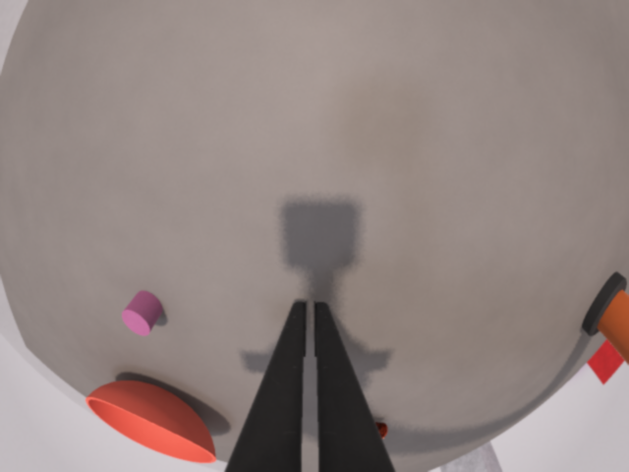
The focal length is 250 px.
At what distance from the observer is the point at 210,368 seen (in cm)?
14.3

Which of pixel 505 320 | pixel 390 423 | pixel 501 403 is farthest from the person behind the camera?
pixel 501 403

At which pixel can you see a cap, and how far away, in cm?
(142,313), 10.2 cm

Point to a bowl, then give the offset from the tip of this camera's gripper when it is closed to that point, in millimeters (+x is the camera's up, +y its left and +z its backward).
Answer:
(156, 413), offset (-92, 109, -6)

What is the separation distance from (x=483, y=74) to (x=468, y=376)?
0.734 ft

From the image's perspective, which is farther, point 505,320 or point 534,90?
point 505,320

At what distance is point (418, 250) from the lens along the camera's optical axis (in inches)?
4.29

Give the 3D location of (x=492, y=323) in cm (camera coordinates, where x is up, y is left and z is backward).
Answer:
(-6.2, -12.6, -13.7)

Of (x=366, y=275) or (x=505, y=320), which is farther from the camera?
(x=505, y=320)

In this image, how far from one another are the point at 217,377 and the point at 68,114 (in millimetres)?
188

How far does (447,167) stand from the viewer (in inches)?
3.65

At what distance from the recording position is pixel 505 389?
200mm

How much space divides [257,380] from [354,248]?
4.60 inches

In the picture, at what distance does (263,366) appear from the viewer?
14.1 cm

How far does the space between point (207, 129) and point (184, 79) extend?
2.4cm

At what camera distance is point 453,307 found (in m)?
0.126

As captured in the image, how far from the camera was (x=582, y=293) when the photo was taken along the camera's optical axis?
0.141 m

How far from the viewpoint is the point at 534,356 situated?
174 mm

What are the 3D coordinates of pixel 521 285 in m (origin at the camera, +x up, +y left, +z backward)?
(-0.033, -0.139, -0.125)
